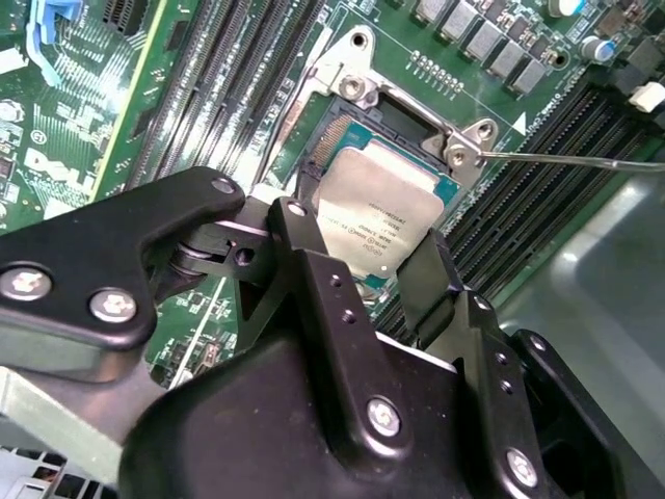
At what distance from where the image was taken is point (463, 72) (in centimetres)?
14.0

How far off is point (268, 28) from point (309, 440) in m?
0.122

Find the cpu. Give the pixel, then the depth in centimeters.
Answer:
(379, 207), 14.4 centimeters

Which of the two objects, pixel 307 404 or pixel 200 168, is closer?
pixel 307 404

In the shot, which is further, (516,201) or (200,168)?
(516,201)

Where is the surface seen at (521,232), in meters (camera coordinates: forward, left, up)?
(0.167, -0.077, 0.006)

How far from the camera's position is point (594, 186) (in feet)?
0.521

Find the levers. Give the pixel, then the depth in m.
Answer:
(570, 158), 0.116 m

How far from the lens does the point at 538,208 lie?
162mm

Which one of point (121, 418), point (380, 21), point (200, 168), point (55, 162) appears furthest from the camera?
point (55, 162)

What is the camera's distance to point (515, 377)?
9.4 centimetres

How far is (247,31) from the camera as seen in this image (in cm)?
13.2

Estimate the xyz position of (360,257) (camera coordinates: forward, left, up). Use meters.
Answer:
(0.153, -0.011, -0.004)

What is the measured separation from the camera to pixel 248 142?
0.150 meters

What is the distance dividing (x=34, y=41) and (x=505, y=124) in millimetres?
155

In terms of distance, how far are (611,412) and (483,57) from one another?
0.122 meters

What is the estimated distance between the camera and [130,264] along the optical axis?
0.071 meters

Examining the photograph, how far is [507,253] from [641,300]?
0.049m

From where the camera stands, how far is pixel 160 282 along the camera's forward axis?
99 millimetres
